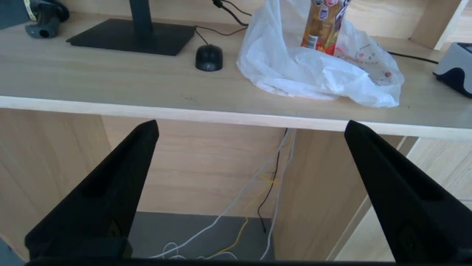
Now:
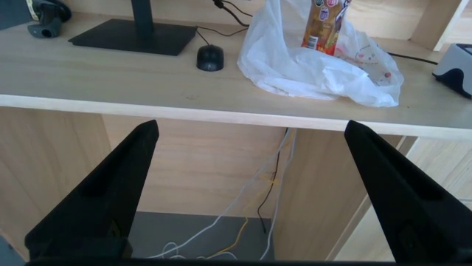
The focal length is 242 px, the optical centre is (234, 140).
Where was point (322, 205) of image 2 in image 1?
[322, 205]
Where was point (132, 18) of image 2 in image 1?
[130, 18]
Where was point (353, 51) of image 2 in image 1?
[353, 50]
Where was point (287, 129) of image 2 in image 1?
[286, 130]
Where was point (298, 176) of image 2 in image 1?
[298, 176]
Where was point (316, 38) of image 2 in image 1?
[316, 38]
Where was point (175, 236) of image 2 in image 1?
[175, 236]
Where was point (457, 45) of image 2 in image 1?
[458, 44]
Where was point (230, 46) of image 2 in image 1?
[229, 46]
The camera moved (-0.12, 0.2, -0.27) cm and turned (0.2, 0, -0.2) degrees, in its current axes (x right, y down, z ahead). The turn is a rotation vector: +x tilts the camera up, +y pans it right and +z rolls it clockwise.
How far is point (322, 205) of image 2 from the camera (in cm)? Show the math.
In image 1: (322, 205)
Lens distortion: small
Without the rotation = (322, 205) rotated by (-0.2, 0, 0.2) degrees = (322, 206)
Shift in y = 206 - 205 = 1 px, too small to triangulate
Estimated depth ~ 63.9 cm
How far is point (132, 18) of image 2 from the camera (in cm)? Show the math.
In image 1: (130, 18)
Lens distortion: small
Without the rotation = (130, 18) rotated by (-0.2, 0, 0.2) degrees = (131, 19)
Shift in x = 131 - 132 = -1 px, too small to triangulate
Estimated depth ~ 67.2 cm
